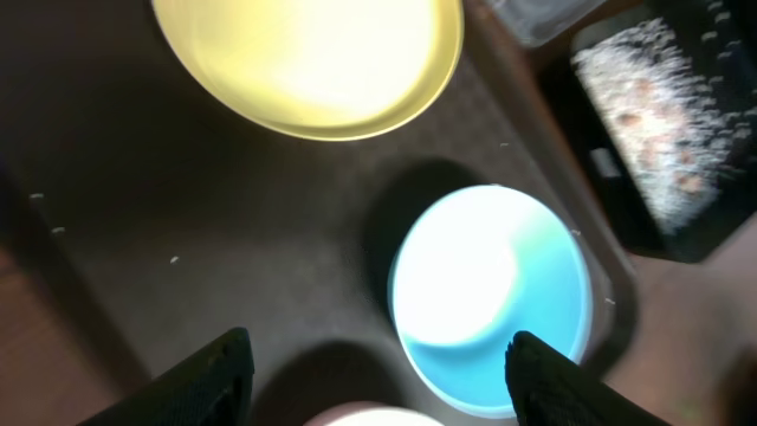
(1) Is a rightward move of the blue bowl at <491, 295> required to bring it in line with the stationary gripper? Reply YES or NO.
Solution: NO
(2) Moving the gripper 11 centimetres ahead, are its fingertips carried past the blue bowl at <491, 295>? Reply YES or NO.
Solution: NO
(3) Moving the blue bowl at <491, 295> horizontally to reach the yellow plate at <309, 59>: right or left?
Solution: left
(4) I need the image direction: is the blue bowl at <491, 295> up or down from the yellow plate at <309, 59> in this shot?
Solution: down
